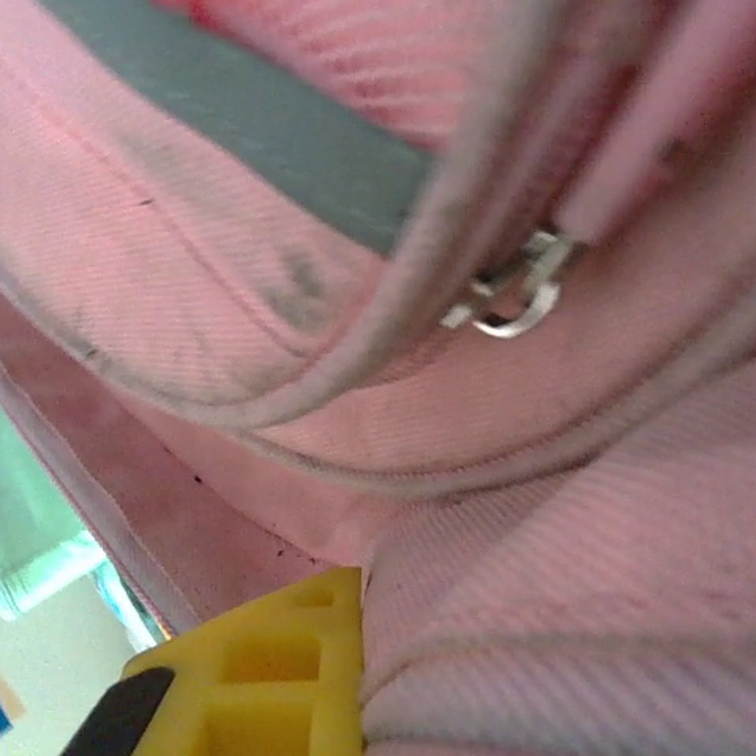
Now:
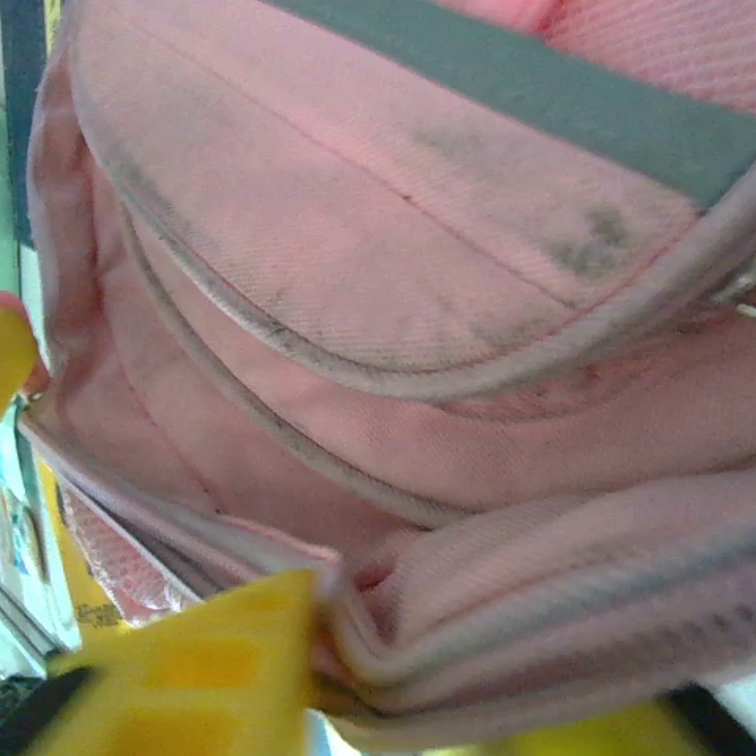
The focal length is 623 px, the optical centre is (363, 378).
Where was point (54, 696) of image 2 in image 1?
on the gripper
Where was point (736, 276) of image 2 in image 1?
moved
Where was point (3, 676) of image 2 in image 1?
out of view
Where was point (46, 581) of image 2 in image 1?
hidden
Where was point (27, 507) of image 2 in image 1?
hidden
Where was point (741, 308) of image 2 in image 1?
moved
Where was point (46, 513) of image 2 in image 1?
hidden
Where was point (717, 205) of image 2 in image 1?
moved
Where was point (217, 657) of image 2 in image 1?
moved
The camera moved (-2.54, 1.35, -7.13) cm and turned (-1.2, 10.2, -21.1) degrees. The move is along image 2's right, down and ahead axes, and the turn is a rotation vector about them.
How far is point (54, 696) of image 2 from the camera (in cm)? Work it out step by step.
Match in image 1: it moves with the camera, so can't triangulate
Depth by eye ≈ 6.0 cm
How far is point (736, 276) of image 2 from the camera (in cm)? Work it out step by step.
Match in image 1: it moved, so can't triangulate
Depth by eye ≈ 7.7 cm
